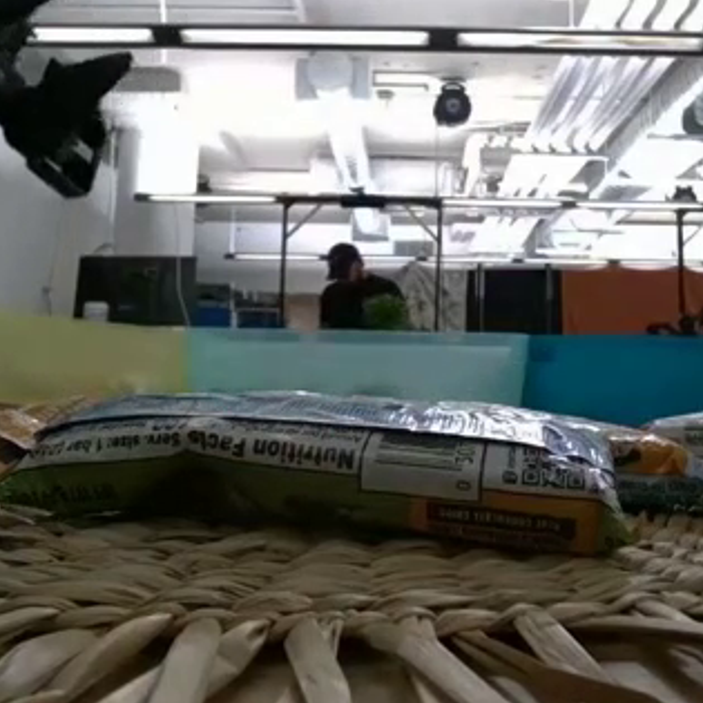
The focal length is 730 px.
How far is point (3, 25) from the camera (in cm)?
42.2
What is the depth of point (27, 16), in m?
0.44
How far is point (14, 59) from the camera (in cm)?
44.3
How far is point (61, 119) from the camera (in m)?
0.39
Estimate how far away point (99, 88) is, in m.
0.38
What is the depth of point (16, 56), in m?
0.44
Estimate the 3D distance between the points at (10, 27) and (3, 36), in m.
0.007
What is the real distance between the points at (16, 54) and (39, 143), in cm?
8.4
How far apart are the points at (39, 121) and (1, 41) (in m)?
0.08
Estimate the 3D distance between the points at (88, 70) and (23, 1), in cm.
5.4
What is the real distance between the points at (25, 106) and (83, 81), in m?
0.05
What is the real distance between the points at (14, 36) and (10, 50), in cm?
0.8
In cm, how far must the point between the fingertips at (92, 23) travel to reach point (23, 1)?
3.2
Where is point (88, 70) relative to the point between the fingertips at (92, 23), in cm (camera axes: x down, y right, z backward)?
1.3, -1.5, -2.9
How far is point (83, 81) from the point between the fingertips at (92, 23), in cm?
3.7
